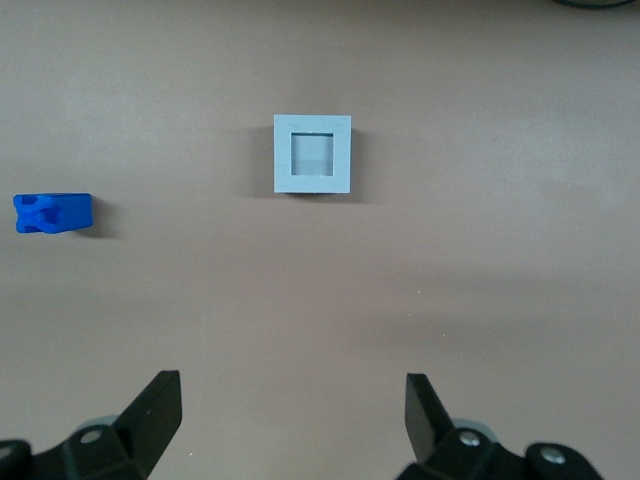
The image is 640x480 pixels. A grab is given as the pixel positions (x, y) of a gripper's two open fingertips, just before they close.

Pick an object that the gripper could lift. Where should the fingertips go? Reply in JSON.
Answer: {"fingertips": [[43, 178], [46, 245]]}

